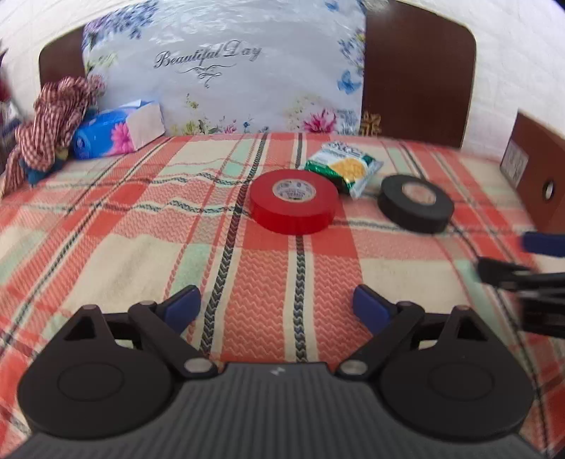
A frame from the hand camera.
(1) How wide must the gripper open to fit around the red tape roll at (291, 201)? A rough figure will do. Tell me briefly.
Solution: Something like 0.07 meters.
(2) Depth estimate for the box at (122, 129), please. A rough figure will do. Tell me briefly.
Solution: I'd estimate 0.31 meters.
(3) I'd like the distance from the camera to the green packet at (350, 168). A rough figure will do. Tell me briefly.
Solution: About 0.23 meters.
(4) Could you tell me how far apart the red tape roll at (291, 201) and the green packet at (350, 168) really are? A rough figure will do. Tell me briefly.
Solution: Around 0.07 meters.
